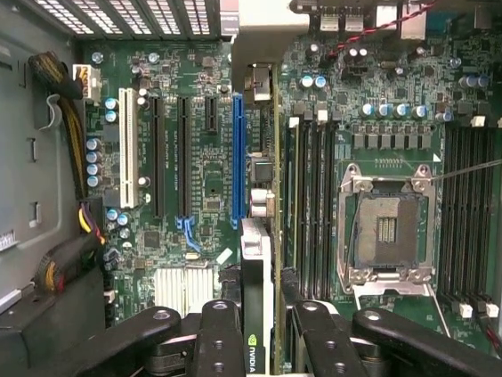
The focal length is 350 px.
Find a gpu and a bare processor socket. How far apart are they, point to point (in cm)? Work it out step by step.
Gpu: pixel (257, 258), depth ≈ 13.2 cm
Bare processor socket: pixel (386, 224), depth ≈ 27.2 cm
Difference across the image ≈ 10.9 cm
Depth difference = 27.2 − 13.2 = 14.0 cm
Total distance = √(difference across the image² + depth difference²) = √(10.9² + 14.0²) = 17.7 cm
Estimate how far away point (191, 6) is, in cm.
19.9
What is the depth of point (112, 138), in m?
0.26
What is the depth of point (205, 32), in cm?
24.3
